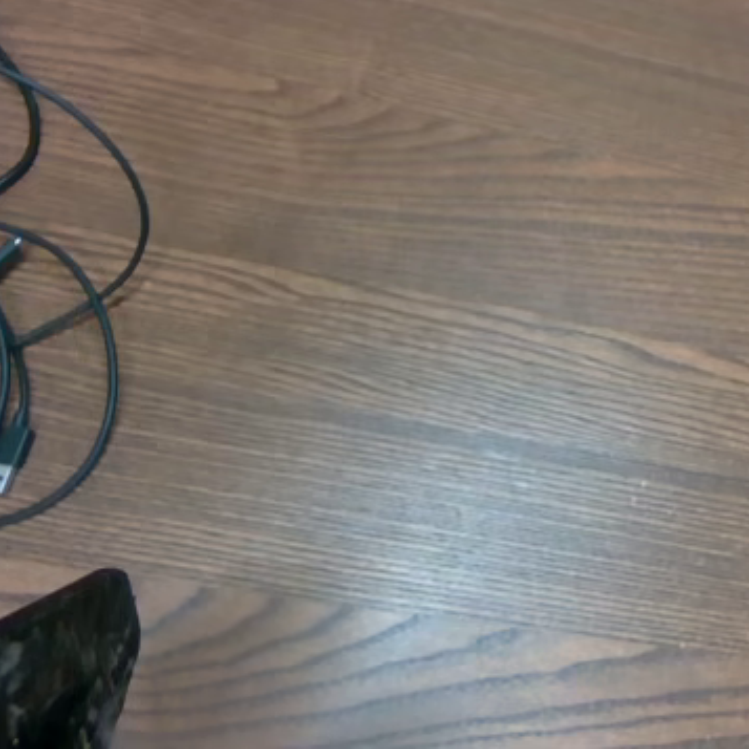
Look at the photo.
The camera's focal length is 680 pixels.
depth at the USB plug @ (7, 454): 11.7 in
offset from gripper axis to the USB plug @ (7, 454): Left by 8.2 in, down by 3.6 in
